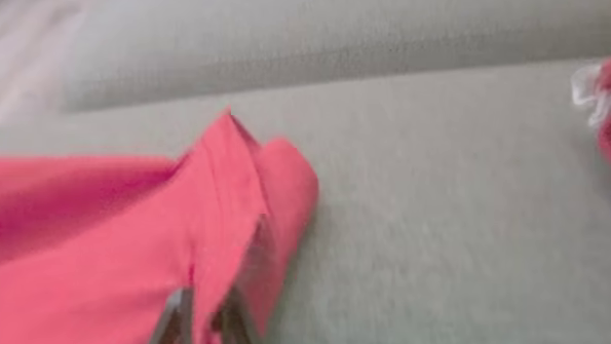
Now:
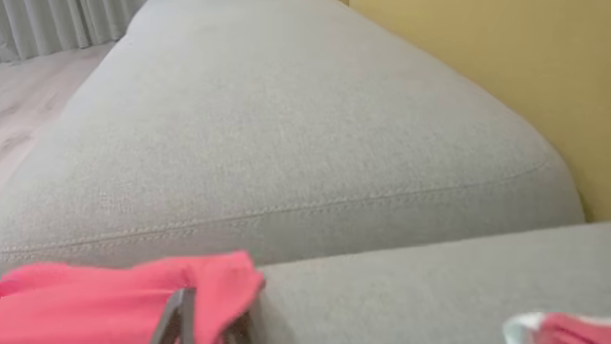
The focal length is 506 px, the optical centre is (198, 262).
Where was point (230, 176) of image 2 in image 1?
[311, 12]
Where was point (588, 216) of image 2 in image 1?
out of view
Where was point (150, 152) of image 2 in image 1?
out of view
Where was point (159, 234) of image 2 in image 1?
[241, 65]
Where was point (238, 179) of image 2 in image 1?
[319, 14]
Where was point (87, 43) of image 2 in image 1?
out of view
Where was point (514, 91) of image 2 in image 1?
out of view
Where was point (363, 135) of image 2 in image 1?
out of view
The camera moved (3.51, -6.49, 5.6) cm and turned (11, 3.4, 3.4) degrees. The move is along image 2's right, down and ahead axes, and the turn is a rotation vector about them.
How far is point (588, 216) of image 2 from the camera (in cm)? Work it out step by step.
Same point in image 1: out of view, so can't triangulate
Depth ≈ 42.5 cm
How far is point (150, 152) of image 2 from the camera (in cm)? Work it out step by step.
Same point in image 1: out of view, so can't triangulate
Depth ≈ 48.8 cm
